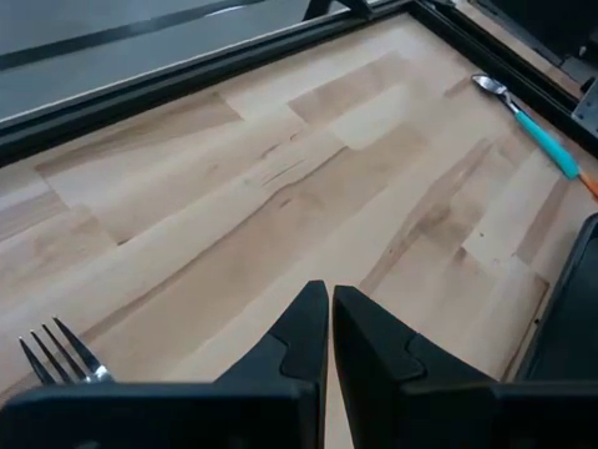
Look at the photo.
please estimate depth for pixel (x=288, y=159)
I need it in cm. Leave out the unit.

36.6

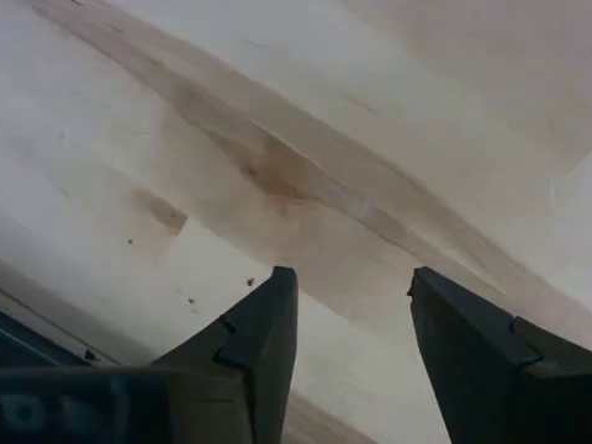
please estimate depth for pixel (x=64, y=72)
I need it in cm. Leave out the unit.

14.2

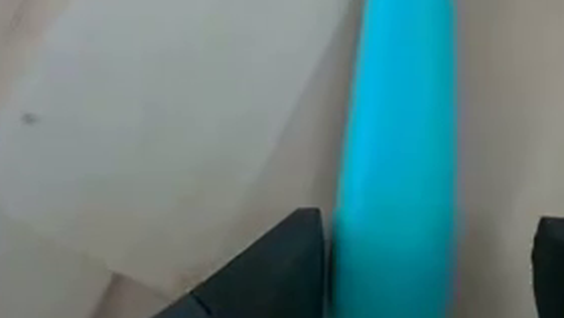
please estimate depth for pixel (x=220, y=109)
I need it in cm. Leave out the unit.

11.1

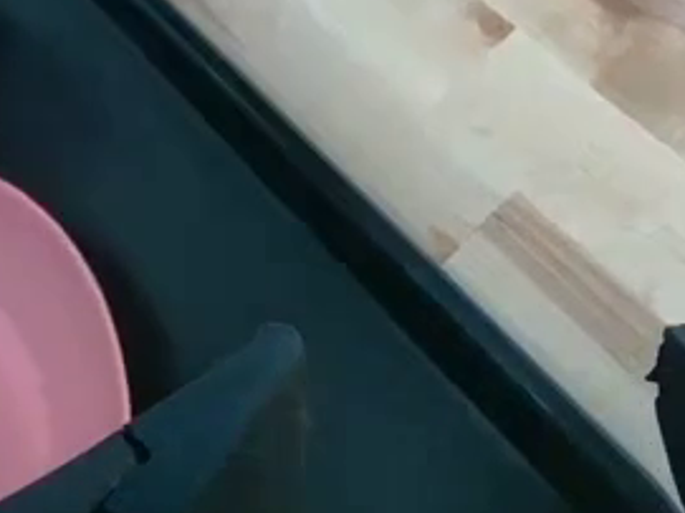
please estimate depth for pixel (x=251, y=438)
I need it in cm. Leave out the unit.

8.3

